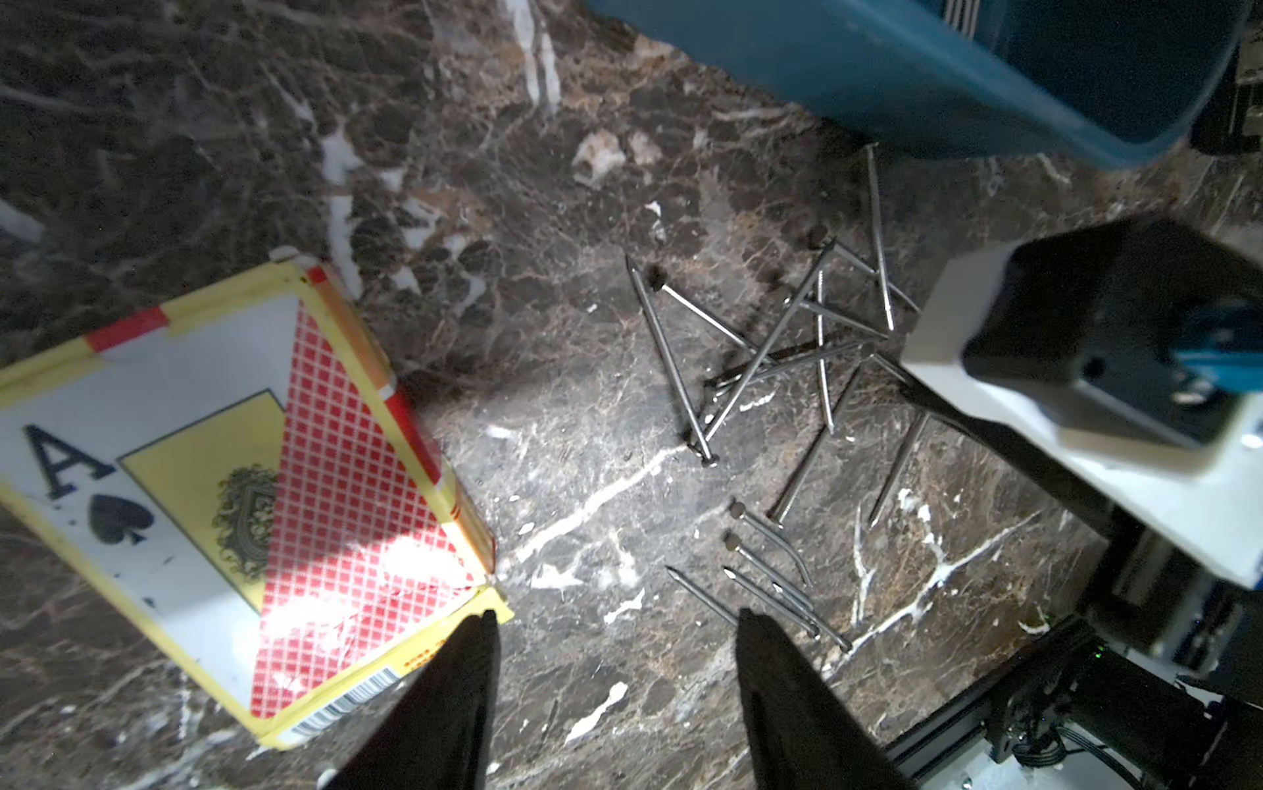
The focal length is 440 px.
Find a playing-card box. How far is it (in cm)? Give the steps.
Position in the image: (225, 467)
Edge pixels: (126, 319), (357, 703)
Apparent span = sqrt((357 - 126)**2 + (703 - 319)**2) = 448 px
True span ~ 10.0 cm
Distance = focal length * true span / apparent span = 440 * 10.0 / 448 = 9.8 cm
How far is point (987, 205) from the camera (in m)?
0.20
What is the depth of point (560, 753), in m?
0.18
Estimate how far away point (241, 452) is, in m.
0.10
